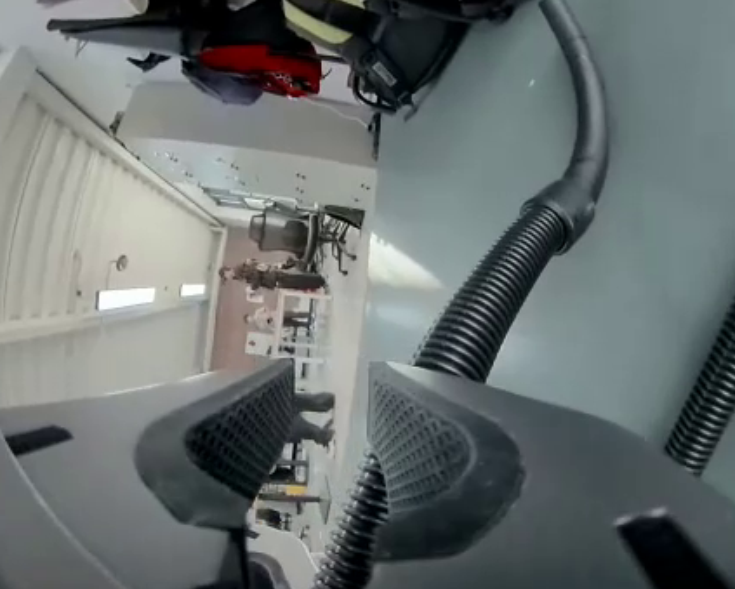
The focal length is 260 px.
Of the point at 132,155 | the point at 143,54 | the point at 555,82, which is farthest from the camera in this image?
the point at 132,155

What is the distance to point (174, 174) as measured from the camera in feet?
5.228

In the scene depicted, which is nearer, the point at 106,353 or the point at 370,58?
the point at 370,58

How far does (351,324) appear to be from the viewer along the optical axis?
248.7 centimetres

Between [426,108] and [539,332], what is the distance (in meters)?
0.606

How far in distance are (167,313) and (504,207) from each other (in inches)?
214.06

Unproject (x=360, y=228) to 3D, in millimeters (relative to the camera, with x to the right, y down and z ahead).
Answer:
(-61, -627, 2449)

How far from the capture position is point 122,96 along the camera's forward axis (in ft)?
3.505

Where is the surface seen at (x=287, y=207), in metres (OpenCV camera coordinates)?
(-0.969, -1.040, 2.957)

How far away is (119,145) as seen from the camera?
68.73 inches

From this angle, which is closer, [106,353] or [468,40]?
[468,40]

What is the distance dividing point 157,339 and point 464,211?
526.4 cm

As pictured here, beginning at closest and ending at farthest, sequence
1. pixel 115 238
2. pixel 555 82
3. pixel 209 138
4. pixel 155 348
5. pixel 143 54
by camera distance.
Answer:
pixel 555 82, pixel 143 54, pixel 209 138, pixel 115 238, pixel 155 348

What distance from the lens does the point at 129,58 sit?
57.8 centimetres

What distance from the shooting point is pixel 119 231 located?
93.37 inches

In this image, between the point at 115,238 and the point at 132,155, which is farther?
the point at 115,238

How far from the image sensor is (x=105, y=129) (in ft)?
4.712

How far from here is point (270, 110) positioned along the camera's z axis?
4.001ft

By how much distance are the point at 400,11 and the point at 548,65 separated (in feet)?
1.046

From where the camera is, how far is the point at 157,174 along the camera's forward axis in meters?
2.634

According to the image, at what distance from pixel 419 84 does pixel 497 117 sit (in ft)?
0.984

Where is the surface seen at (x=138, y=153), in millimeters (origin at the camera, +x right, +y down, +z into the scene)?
(-1579, -903, 1227)

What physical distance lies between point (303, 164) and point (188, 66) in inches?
32.60
